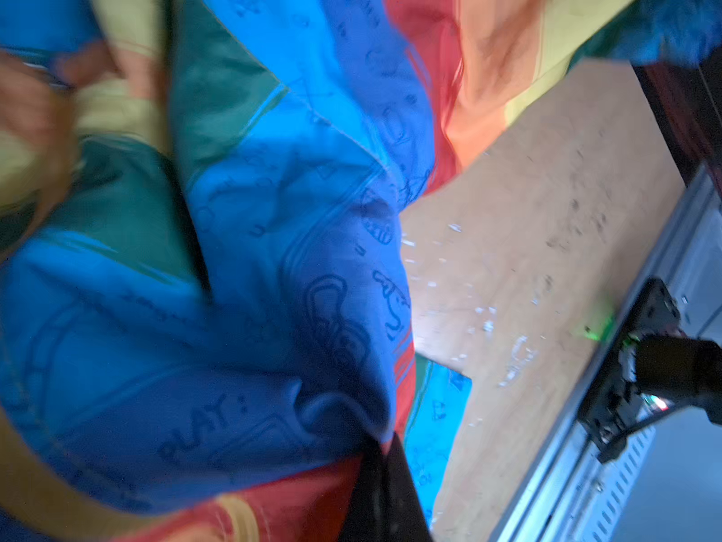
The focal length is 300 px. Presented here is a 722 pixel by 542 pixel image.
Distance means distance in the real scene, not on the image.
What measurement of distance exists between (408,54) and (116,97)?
158mm

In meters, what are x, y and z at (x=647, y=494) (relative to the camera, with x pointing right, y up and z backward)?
(0.341, -0.249, -0.348)

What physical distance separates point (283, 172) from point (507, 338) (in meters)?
0.245

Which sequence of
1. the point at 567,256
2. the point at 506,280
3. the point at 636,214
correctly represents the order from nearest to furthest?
the point at 506,280, the point at 567,256, the point at 636,214

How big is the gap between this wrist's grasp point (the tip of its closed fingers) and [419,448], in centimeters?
15.7

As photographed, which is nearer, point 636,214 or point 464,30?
point 464,30

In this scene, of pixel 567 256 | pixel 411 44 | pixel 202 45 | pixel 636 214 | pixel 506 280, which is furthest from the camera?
pixel 636 214

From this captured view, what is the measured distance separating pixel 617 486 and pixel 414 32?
1.531 feet

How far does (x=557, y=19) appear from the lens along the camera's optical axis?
19.8 centimetres

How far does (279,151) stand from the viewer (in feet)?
0.434

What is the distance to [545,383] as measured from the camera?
0.963 feet

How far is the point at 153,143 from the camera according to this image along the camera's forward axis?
132 mm

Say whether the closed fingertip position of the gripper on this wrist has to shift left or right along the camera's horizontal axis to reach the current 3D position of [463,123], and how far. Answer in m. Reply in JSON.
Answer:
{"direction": "right", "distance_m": 0.071}

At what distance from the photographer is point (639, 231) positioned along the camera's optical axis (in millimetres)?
364

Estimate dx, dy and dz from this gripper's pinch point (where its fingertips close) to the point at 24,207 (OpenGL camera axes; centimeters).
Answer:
(-14.4, 7.5, -3.6)

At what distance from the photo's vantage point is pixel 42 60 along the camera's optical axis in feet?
0.467

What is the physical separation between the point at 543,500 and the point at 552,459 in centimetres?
3.6

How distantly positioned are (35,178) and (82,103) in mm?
37

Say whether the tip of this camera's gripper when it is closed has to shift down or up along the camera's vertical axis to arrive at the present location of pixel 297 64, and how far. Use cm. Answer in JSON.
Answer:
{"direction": "up", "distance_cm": 14.1}

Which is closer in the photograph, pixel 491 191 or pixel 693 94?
pixel 491 191

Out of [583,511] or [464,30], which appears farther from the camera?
[583,511]

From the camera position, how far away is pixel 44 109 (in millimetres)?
141

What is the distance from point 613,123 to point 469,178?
0.238m

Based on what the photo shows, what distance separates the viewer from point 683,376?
259 millimetres

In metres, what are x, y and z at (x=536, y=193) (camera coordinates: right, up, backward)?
(0.183, 0.076, -0.308)

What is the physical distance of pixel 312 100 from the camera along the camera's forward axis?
14.1cm

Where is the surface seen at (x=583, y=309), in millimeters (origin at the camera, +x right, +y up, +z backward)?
(243, -39, -322)
